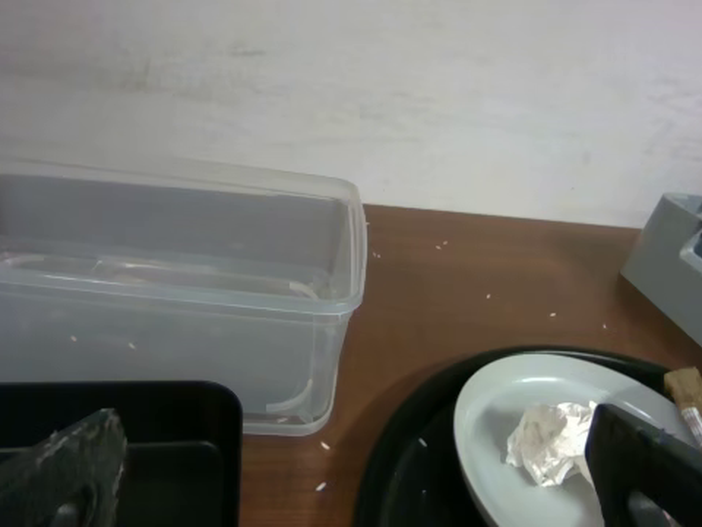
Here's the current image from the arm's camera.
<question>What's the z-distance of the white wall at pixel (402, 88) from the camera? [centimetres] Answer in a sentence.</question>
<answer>The camera is separated from the white wall at pixel (402, 88) by 56.8 centimetres.</answer>
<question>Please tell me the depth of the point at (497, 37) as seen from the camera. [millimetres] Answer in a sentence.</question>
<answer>From where the picture was taken, the point at (497, 37) is about 548 millimetres away.</answer>
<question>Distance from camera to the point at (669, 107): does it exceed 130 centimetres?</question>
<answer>No.</answer>
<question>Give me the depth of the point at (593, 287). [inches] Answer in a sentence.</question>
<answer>The estimated depth of the point at (593, 287) from the camera is 20.8 inches.</answer>
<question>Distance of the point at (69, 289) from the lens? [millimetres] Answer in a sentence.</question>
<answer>From where the picture was taken, the point at (69, 289) is about 236 millimetres away.</answer>
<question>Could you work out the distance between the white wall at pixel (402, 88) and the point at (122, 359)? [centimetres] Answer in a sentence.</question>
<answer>The segment joining the white wall at pixel (402, 88) and the point at (122, 359) has a length of 44.4 centimetres.</answer>
